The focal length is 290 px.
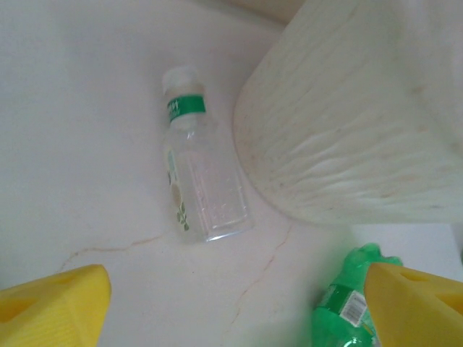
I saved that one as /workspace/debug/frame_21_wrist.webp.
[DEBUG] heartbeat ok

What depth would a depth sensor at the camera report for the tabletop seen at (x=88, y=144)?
254 mm, roughly.
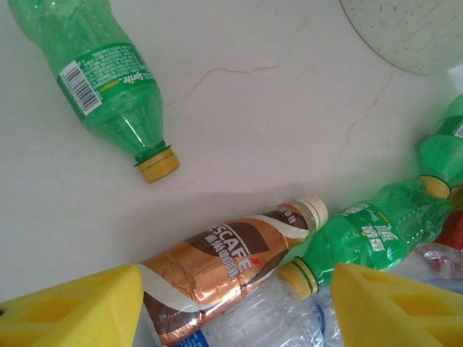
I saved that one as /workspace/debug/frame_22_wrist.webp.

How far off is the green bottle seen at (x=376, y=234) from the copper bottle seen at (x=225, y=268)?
Around 123 mm, point to point.
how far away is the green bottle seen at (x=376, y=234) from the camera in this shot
Estimated at 220 mm.
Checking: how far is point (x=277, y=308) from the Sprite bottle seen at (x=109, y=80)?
Close to 190 mm.
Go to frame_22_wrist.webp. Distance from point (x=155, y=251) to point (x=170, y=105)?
123 mm
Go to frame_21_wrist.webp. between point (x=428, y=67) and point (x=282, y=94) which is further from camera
Point (x=282, y=94) is the more distant one.
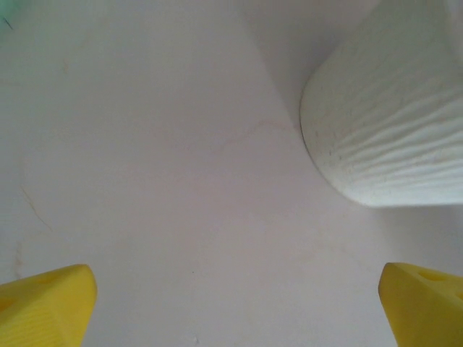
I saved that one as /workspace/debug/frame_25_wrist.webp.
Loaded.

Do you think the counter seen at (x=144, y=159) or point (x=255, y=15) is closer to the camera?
The counter seen at (x=144, y=159) is in front.
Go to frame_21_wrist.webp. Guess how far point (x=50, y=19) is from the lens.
Roughly 268 mm.
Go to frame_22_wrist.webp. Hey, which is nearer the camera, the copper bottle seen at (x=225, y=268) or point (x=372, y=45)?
The copper bottle seen at (x=225, y=268) is in front.
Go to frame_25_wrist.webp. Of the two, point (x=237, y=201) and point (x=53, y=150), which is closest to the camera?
Point (x=53, y=150) is closer to the camera.
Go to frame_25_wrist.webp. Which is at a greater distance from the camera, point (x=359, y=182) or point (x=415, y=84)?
I think point (x=359, y=182).
